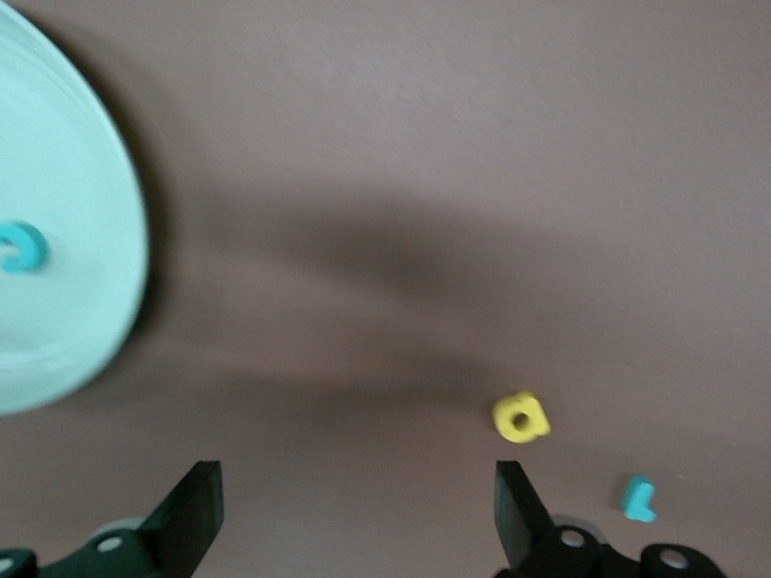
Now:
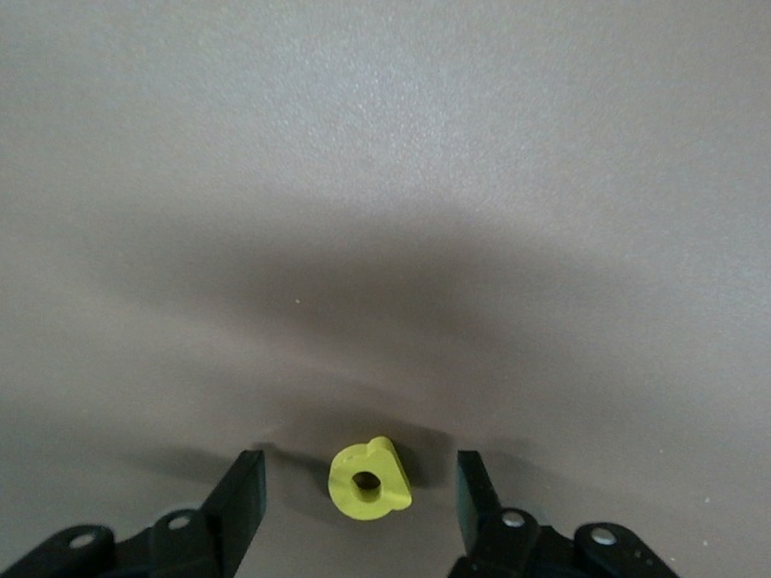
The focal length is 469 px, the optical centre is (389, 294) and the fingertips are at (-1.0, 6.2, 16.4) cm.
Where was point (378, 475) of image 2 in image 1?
[529, 415]
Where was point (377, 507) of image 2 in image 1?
[528, 435]
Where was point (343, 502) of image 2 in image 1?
[506, 432]
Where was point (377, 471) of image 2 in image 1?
[528, 412]
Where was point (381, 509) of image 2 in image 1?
[530, 436]
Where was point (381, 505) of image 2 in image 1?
[530, 433]
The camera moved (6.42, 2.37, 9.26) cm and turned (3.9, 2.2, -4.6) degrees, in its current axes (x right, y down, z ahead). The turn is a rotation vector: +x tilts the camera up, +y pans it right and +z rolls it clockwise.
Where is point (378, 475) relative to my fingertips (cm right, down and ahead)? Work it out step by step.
In image 1: (529, 415)
Lens distortion: small
Without the rotation = (529, 415) rotated by (-3.9, -2.2, 4.6) degrees = (501, 459)
Disparity in x = 501 - 378 = 123 px
Pixels from centre = 501 - 389 = 112 px
Depth = (focal length × move right - pixels from centre × move ahead) / disparity = (469 × 6.42 - 112 × 9.26) / 123 = (3010.98 - 1037.12) / 123 = 1973.86 / 123 = 16.0 cm
Right of the camera = (x - centre x) × depth / focal length = (378 - 389) × 16.0 / 469 = -0.4 cm
Down from the camera = (y - centre y) × depth / focal length = (475 - 294) × 16.0 / 469 = 6.2 cm
From the fingertips = (right, down, depth) - fingertips = (-0.4, 6.2, 16.0) - (-1.0, 6.2, 16.4) = (0.6, 0.0, -0.4) cm
Between the fingers? yes
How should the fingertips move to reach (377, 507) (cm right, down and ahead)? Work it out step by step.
In image 1: (528, 435)
Lens distortion: small
Without the rotation = (528, 435) rotated by (-3.9, -2.2, 4.6) degrees = (499, 479)
Disparity in x = 499 - 377 = 122 px
Pixels from centre = 499 - 389 = 110 px
Depth = (focal length × move right - pixels from centre × move ahead) / disparity = (469 × 6.42 - 110 × 9.26) / 122 = (3010.98 - 1018.6) / 122 = 1992.38 / 122 = 16.3 cm
Right of the camera = (x - centre x) × depth / focal length = (377 - 389) × 16.3 / 469 = -0.4 cm
Down from the camera = (y - centre y) × depth / focal length = (507 - 294) × 16.3 / 469 = 7.4 cm
From the fingertips = (right, down, depth) - fingertips = (-0.4, 7.4, 16.3) - (-1.0, 6.2, 16.4) = (0.6, 1.2, -0.1) cm
Between the fingers? maybe
